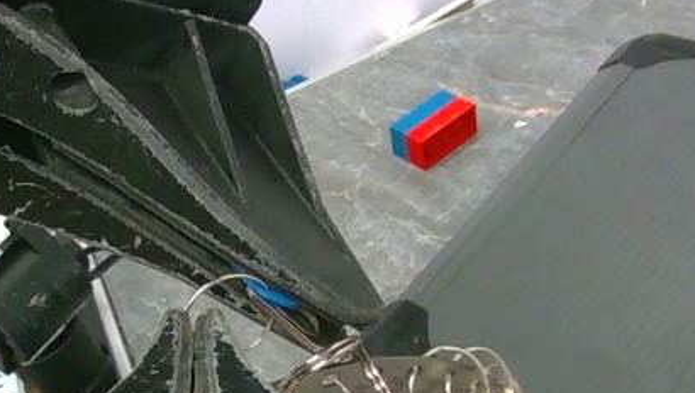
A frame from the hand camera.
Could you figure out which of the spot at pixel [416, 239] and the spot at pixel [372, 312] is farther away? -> It would be the spot at pixel [416, 239].
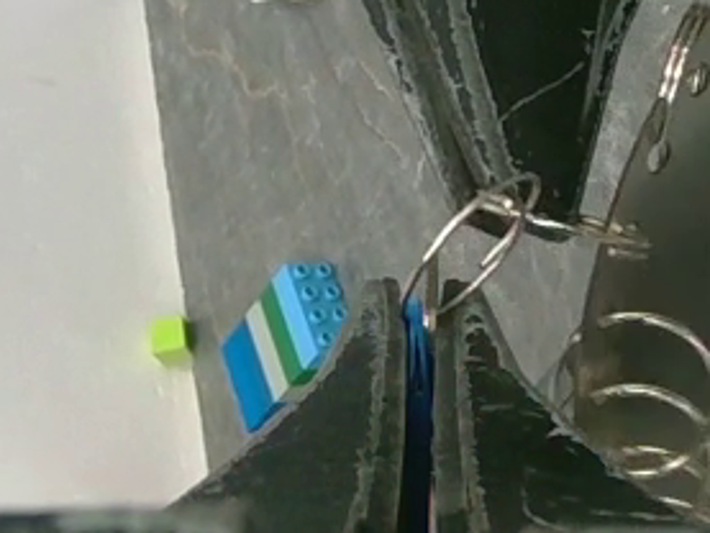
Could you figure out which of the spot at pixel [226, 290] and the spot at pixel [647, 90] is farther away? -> It would be the spot at pixel [226, 290].
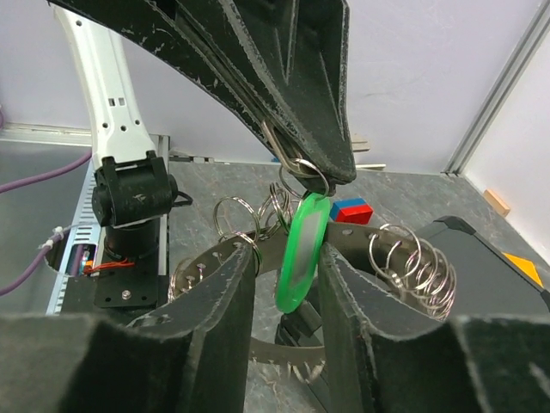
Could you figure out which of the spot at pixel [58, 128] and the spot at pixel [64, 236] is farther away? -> It would be the spot at pixel [58, 128].
